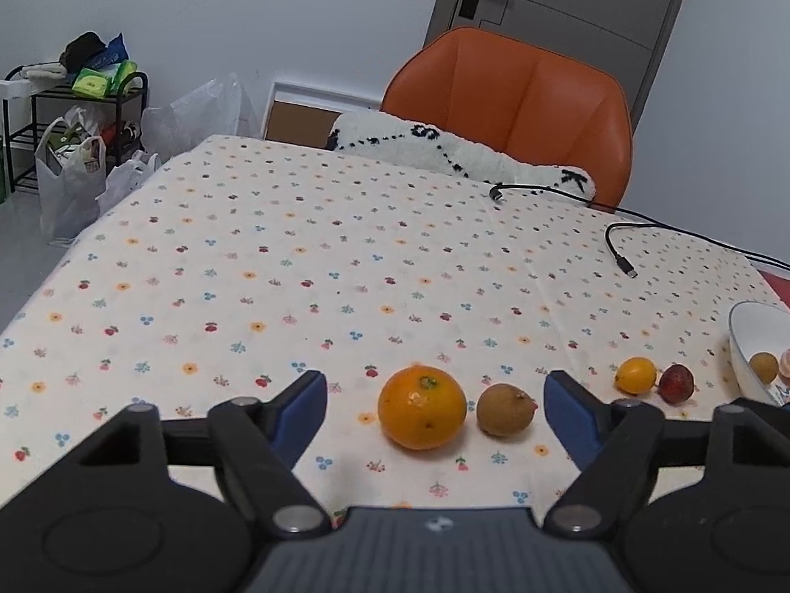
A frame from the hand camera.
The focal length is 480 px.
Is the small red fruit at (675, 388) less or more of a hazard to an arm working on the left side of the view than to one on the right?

less

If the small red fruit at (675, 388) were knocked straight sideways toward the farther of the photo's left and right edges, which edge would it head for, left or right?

left

